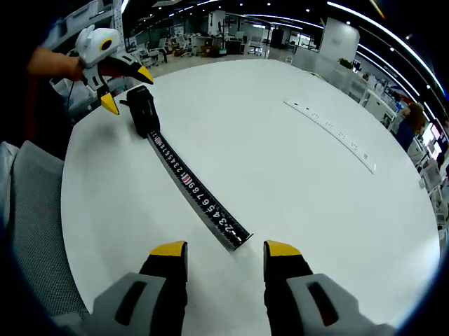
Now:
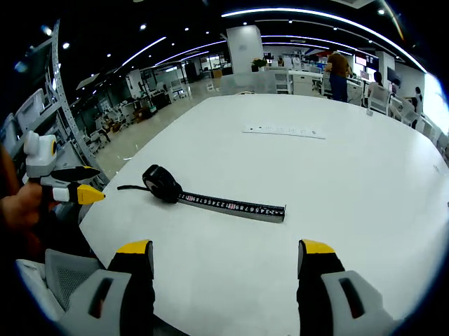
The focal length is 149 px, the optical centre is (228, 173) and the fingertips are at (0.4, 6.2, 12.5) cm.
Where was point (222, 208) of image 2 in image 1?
[174, 174]
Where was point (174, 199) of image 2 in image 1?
[144, 132]
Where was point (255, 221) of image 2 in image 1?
[199, 221]
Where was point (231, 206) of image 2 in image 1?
[187, 179]
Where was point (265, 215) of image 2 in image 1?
[215, 225]
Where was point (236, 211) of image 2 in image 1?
[185, 190]
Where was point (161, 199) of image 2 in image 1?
[135, 126]
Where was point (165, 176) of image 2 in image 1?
[146, 101]
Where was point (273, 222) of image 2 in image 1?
[221, 242]
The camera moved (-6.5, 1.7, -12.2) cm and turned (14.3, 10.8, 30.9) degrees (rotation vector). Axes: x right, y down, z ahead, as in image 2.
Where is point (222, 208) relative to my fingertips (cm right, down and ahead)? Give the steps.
Match in image 1: (174, 174)
Lens distortion: small
With the camera's turn undone = (174, 174) rotated by (-14.3, -10.8, -30.9) degrees = (157, 253)
Shift in x = 157 - 222 = -65 px
Pixels from centre = 157 - 228 = -71 px
Depth = (focal length * move right - pixels from centre * move ahead) / shift = (149 * (-6.5) - (-71) * (-12.2)) / (-65) = (-968.5 - 866.2) / (-65) = -1834.7 / (-65) = 28.2 cm
Right of the camera ~ -1.2 cm
Down from the camera ~ 7.0 cm
From the fingertips = (right, down, depth) - fingertips = (-1.2, 7.0, 28.2) - (0.4, 6.2, 12.5) = (-1.6, 0.8, 15.7) cm
Would the fingertips close on that exact spot? no
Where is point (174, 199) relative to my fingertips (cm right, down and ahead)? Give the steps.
Match in image 1: (144, 132)
Lens distortion: too large to triangulate
Depth by eye ~ 31.7 cm
Right of the camera ~ -12.1 cm
Down from the camera ~ 5.9 cm
From the fingertips = (right, down, depth) - fingertips = (-12.1, 5.9, 31.7) - (0.4, 6.2, 12.5) = (-12.5, -0.3, 19.2) cm
Would the fingertips close on that exact spot? no
